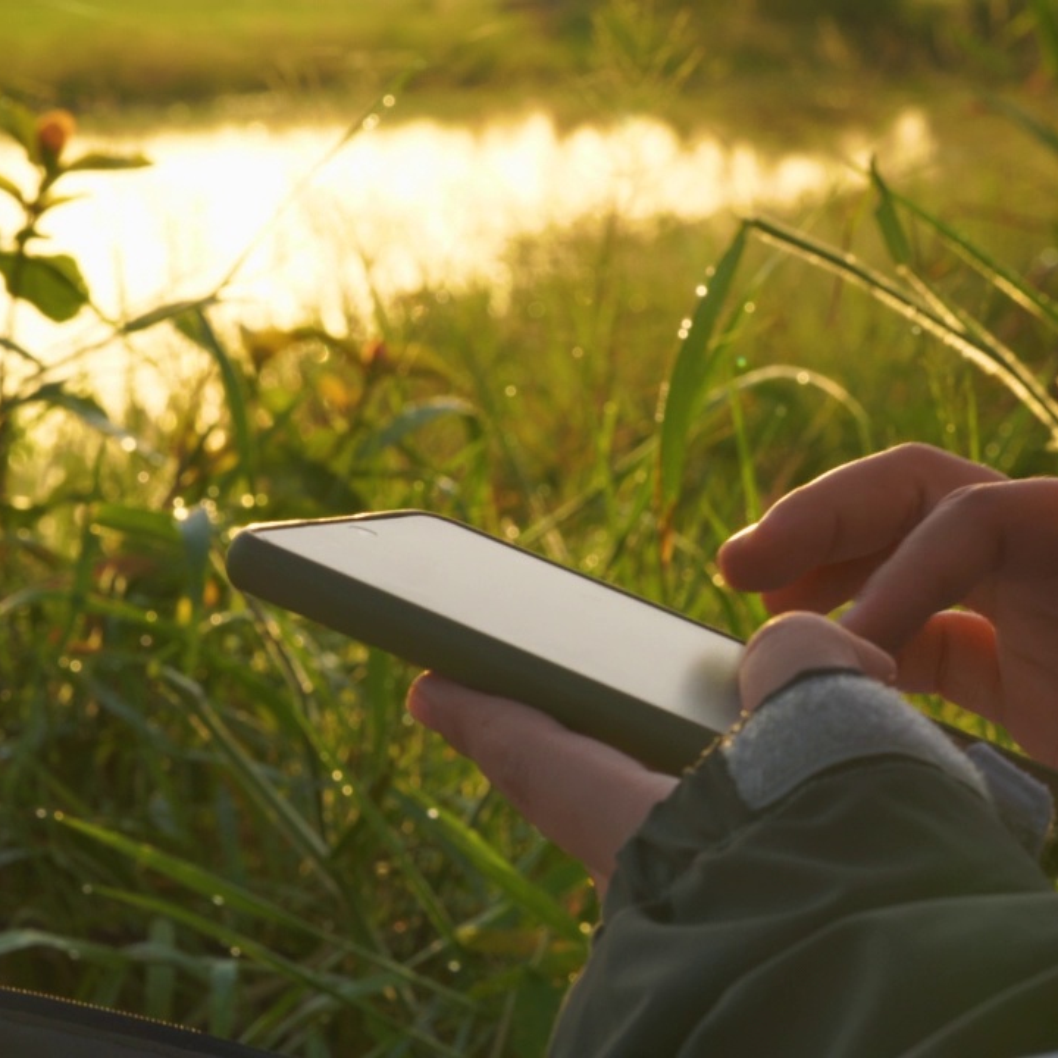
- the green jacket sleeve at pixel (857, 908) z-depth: 17 inches
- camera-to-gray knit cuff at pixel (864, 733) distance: 17 inches
